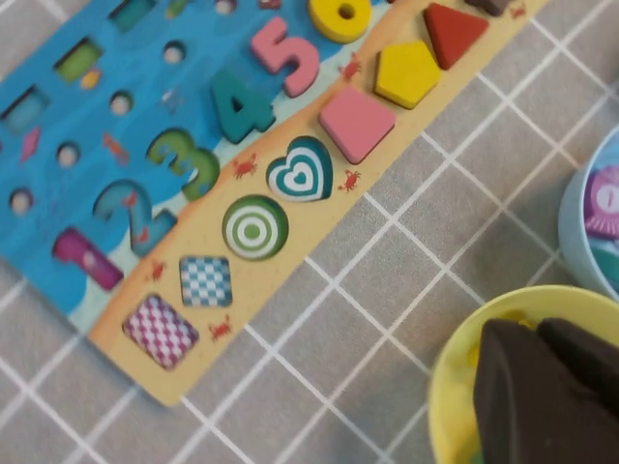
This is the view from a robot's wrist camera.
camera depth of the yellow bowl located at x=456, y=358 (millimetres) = 306
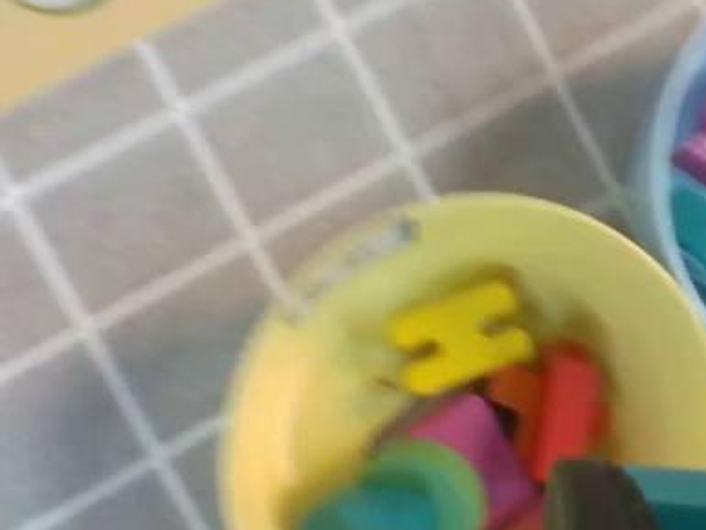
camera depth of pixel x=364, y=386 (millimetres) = 292
